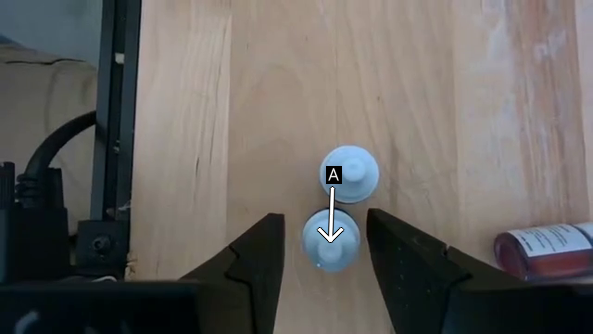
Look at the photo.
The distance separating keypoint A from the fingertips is 31 mm.
